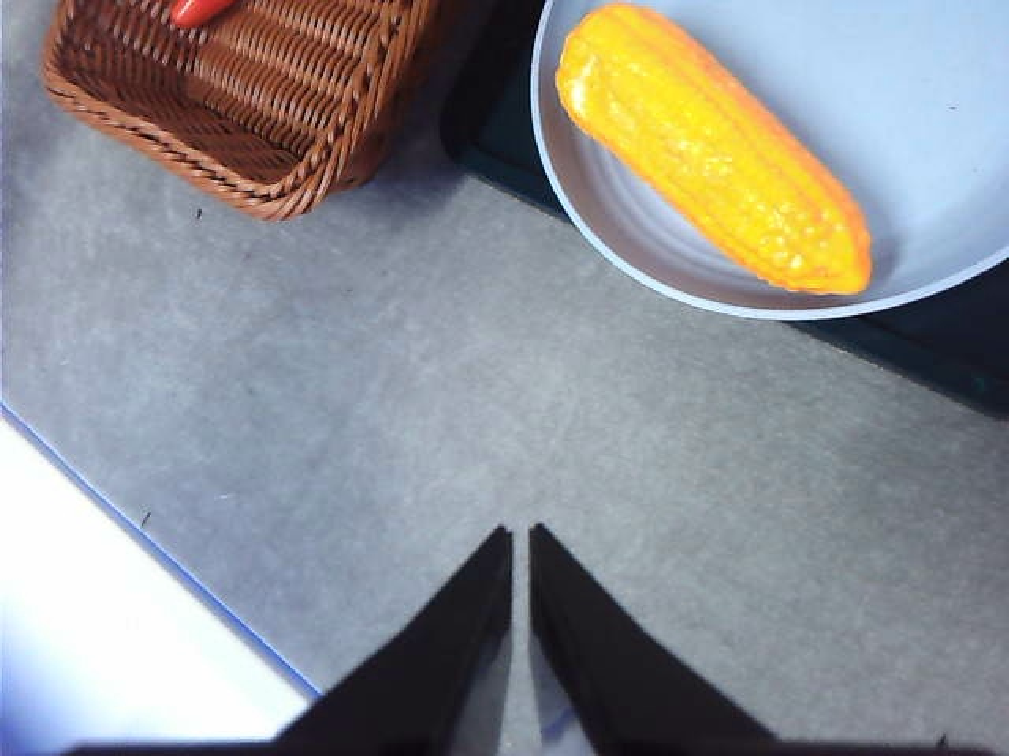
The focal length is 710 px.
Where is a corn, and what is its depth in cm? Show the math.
Pixel: (639, 85)
Opposite edges: (574, 29), (867, 282)
Span in the image = √((867 − 574)² + (282 − 29)²) = 387 px
True span ≈ 13.3 cm
Distance = focal length × true span ÷ span in the image = 710 × 13.3 ÷ 387 = 24.4 cm
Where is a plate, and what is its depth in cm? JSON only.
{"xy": [891, 87], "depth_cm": 25.5}
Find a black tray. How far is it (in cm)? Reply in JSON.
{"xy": [948, 339], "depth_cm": 23.8}
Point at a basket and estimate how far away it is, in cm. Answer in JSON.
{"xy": [271, 106], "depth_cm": 34.7}
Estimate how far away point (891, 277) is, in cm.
23.4
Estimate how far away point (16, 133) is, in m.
0.444
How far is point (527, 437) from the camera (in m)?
0.289
